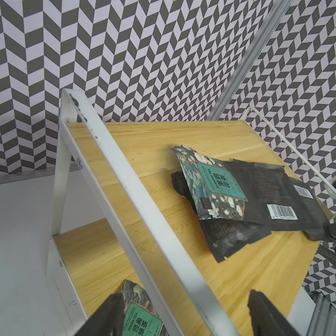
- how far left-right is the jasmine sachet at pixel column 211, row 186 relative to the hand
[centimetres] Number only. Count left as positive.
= -3.4
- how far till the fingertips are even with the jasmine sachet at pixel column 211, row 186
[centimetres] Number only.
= 8.6
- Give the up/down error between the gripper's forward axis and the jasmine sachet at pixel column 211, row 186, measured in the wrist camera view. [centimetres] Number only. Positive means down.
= -0.8
